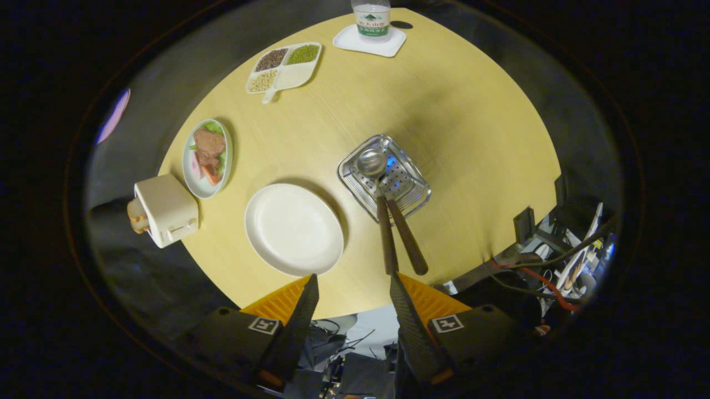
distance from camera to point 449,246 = 30.7 centimeters
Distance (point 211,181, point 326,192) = 26.3 centimeters
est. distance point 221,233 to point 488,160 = 62.1 centimeters
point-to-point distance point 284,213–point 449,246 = 31.9 centimeters
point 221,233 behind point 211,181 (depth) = 7.4 centimeters
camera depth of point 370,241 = 32.2 centimeters
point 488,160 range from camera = 25.8 centimeters
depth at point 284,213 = 32.0 centimeters
